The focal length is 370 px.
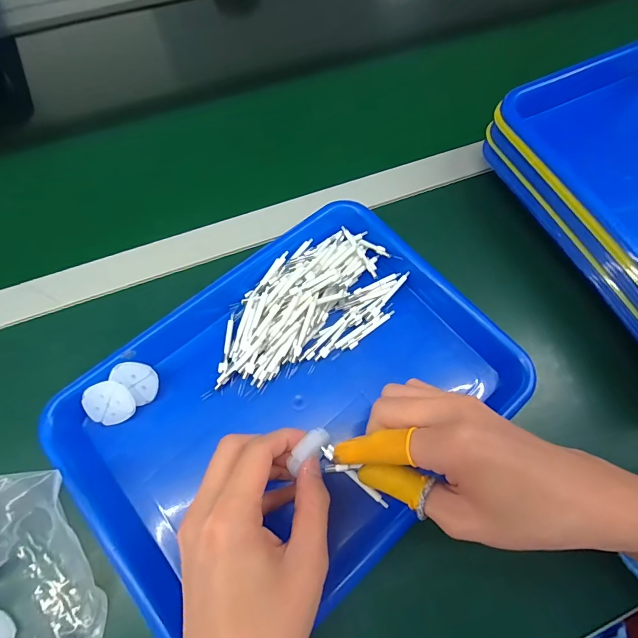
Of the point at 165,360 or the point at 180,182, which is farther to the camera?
the point at 180,182

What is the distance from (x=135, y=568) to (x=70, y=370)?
194mm

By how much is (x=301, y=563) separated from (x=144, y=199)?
78.3cm

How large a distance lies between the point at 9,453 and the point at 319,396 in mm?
264

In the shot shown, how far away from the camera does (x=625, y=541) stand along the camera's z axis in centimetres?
18.3

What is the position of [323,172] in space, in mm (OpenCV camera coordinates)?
(12, -309, 812)

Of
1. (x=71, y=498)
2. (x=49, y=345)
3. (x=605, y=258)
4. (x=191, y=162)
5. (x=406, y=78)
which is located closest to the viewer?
(x=71, y=498)

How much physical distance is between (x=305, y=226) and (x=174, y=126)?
565mm

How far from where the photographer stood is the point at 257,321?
322 millimetres

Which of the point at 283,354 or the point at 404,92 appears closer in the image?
the point at 283,354

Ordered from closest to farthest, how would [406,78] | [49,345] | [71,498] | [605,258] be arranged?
[71,498]
[605,258]
[49,345]
[406,78]

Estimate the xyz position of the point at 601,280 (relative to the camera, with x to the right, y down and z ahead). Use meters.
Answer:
(0.247, -0.033, 0.317)

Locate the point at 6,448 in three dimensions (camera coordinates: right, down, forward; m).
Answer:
(-0.262, 0.110, 0.324)

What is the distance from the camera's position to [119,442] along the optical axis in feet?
0.98

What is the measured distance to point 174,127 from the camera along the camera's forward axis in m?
0.76

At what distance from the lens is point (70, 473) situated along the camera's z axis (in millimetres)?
275

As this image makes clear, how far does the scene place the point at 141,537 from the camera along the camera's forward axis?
0.27 meters

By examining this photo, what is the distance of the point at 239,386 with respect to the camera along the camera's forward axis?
0.31 meters

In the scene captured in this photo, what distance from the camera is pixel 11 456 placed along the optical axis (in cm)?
32.3

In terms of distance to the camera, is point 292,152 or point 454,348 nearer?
point 454,348

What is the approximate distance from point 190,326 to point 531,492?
0.906ft

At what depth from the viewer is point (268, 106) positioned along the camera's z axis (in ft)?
2.48

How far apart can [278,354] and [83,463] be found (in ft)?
0.54
